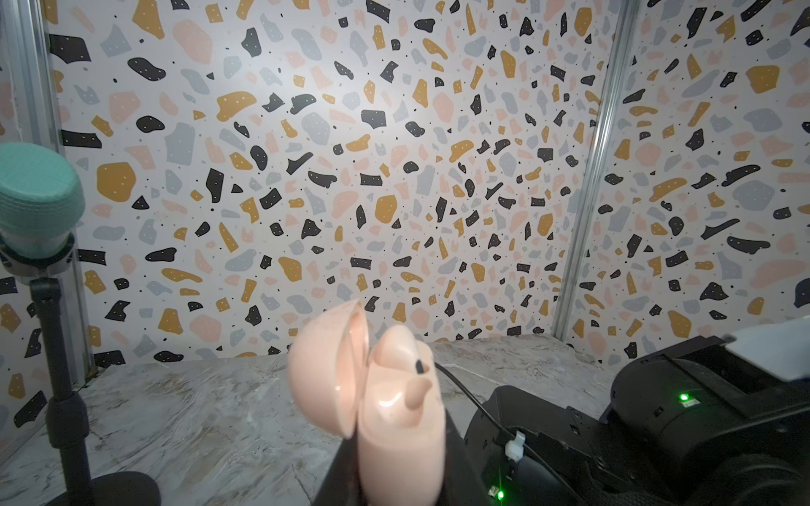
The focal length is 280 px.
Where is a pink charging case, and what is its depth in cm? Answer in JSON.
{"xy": [358, 405], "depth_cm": 7.0}
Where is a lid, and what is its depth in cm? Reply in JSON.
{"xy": [327, 355], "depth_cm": 6.6}
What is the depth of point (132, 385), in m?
0.501
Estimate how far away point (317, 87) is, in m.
0.565
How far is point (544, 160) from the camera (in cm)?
79.4
